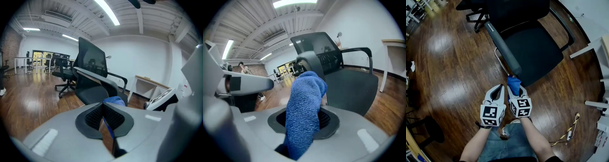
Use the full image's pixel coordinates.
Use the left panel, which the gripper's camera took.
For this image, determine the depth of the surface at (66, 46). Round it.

3.2 metres

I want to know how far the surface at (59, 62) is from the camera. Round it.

0.6 metres

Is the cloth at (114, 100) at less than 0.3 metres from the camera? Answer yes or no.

Yes

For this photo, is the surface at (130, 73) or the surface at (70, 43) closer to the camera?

The surface at (130, 73)

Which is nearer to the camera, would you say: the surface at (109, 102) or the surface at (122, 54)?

The surface at (109, 102)

